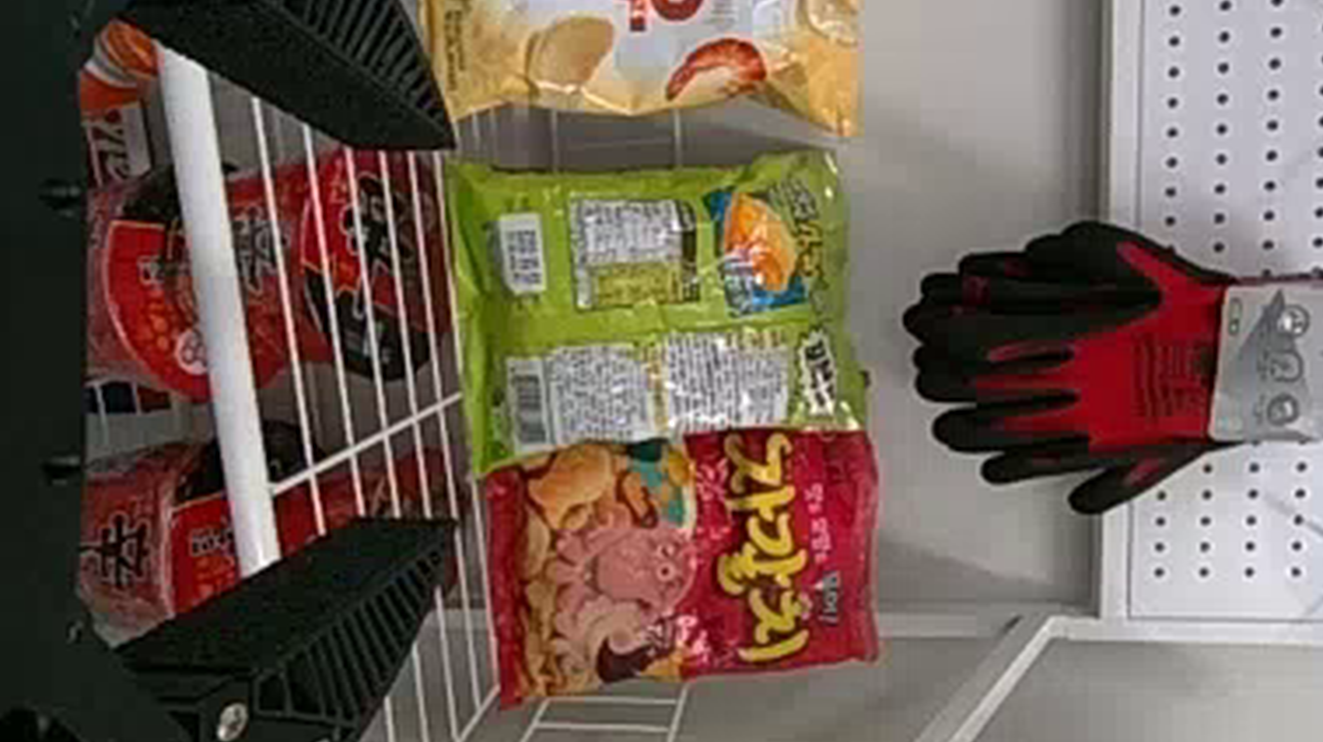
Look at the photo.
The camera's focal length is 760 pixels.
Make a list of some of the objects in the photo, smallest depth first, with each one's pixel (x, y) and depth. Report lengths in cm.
1. red black work glove: [1090, 348]; 36.8 cm
2. red snack bag: [141, 309]; 37.5 cm
3. green snack bag: [628, 306]; 38.3 cm
4. red ramen noodle package: [155, 537]; 39.5 cm
5. red ramen noodle package: [355, 253]; 39.9 cm
6. red snack bag: [124, 537]; 40.2 cm
7. red snack bag: [369, 222]; 41.3 cm
8. red snack bag: [736, 551]; 42.5 cm

